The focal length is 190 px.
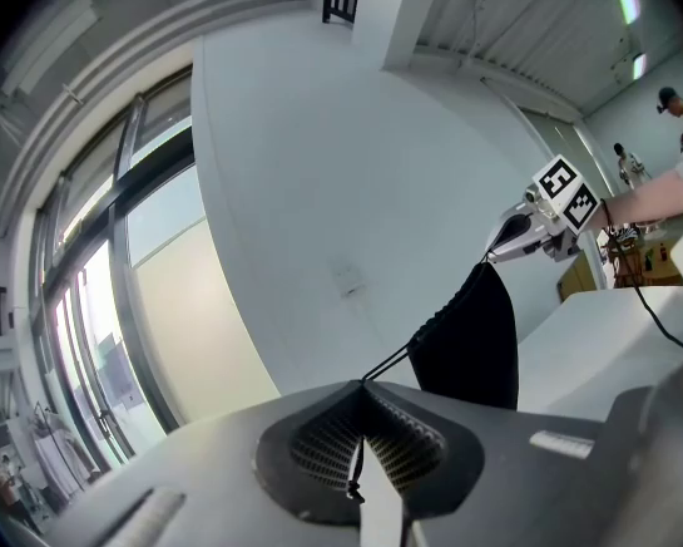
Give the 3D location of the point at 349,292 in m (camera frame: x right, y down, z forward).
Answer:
(0.025, 0.067, 0.643)

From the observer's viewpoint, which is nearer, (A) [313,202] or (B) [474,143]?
(A) [313,202]

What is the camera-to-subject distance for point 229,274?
0.62 meters

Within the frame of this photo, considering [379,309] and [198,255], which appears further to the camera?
[198,255]

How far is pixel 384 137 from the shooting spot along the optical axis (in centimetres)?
76.7

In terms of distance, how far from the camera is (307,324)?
61.7 centimetres

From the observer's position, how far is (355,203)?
2.304 ft

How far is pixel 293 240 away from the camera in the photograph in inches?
26.24

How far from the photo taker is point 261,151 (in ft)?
2.39

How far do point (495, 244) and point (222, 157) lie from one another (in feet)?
3.38

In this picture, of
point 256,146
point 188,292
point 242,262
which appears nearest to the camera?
point 242,262

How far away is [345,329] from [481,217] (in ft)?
2.55

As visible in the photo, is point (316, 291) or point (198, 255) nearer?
point (316, 291)

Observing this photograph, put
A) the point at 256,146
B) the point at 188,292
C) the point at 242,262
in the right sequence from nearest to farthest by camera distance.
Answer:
the point at 242,262, the point at 256,146, the point at 188,292

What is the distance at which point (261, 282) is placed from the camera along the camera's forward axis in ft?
2.07

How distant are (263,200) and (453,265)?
2.553 ft

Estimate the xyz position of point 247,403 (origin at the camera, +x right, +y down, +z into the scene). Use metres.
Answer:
(-0.542, 0.713, 0.873)

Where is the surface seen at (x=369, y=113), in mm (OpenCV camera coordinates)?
(121, -805, 792)

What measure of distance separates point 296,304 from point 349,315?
0.18 m

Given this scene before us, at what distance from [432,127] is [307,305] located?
42.46 inches

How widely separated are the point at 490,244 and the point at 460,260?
465mm

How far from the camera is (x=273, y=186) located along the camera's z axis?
700 mm

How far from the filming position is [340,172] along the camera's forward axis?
0.72m
